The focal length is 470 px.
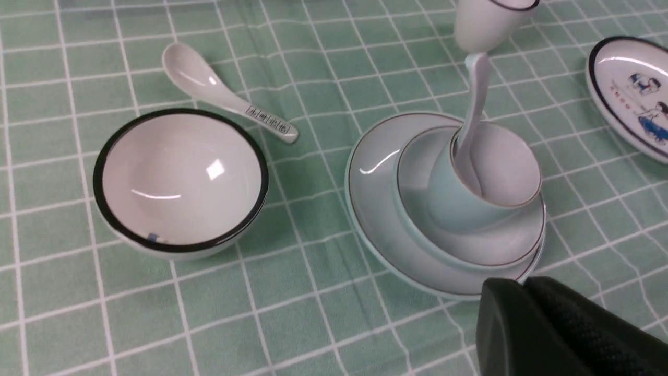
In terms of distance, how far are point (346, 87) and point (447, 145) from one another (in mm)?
162

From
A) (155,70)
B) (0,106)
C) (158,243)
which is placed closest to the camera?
(158,243)

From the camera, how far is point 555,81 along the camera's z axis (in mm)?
552

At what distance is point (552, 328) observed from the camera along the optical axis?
0.094m

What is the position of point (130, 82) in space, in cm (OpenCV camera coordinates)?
(-17.9, -9.7, 41.3)

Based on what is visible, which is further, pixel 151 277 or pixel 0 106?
pixel 0 106

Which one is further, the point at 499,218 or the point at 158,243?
the point at 499,218

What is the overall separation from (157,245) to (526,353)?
25.3cm

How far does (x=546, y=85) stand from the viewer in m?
0.544

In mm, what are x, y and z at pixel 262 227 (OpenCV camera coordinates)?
(-58, 27, 373)

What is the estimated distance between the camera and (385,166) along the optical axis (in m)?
0.416

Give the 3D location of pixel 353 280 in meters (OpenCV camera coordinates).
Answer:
(0.014, 0.068, 0.369)

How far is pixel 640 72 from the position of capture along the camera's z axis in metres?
0.591

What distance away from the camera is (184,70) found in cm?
41.0

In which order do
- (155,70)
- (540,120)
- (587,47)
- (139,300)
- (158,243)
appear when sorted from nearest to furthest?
(158,243)
(139,300)
(155,70)
(540,120)
(587,47)

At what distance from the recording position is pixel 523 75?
0.544 metres

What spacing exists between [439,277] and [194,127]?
0.711 ft

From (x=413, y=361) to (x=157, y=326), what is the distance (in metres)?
0.183

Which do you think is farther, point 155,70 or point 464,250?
point 155,70

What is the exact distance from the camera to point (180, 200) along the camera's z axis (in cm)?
34.0

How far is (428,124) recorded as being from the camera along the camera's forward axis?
44.5 cm

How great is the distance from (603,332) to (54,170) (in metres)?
0.379

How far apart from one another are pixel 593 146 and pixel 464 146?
0.245 m
